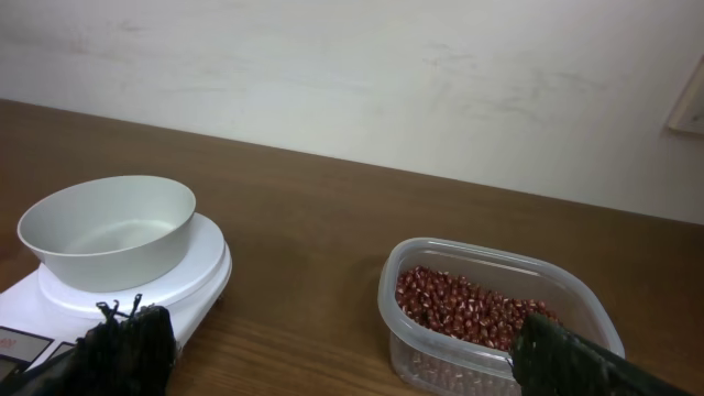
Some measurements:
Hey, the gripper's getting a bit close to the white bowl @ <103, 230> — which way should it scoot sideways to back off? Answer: right
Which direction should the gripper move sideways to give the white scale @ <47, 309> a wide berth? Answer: right
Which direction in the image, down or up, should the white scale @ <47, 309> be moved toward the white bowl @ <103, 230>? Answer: up
